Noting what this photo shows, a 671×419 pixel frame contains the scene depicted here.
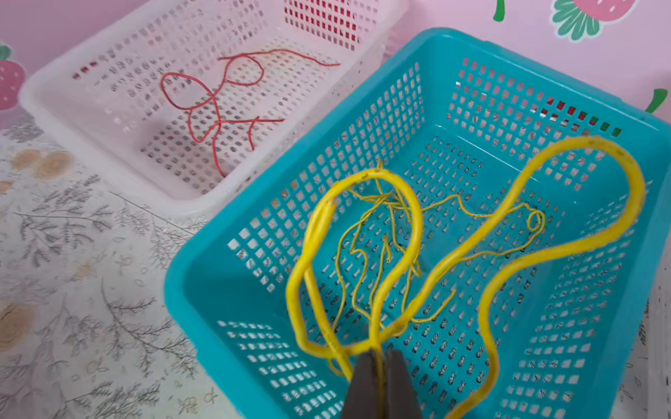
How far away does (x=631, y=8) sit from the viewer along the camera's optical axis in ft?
0.954

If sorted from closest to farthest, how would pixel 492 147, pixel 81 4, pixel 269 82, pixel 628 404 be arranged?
pixel 628 404
pixel 492 147
pixel 269 82
pixel 81 4

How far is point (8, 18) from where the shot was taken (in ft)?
1.653

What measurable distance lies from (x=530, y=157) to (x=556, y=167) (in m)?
0.027

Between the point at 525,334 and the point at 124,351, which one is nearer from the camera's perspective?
the point at 525,334

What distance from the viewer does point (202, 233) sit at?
0.860 feet

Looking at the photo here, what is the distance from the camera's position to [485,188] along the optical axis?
0.362 meters

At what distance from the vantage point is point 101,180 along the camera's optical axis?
44.0cm

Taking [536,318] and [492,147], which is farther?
[492,147]

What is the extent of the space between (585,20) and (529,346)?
31.8cm

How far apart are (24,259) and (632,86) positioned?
67.2 centimetres

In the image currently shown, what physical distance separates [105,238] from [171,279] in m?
0.201

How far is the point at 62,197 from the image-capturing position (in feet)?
1.427

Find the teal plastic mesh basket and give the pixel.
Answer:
(193, 283)

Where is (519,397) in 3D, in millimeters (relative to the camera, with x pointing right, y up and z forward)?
(132, -126, 243)

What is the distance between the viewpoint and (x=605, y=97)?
27.4 centimetres

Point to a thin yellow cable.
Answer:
(535, 221)

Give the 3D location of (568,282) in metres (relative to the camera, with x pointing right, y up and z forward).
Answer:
(0.201, -0.059, 0.279)

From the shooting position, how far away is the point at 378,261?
34.1 cm
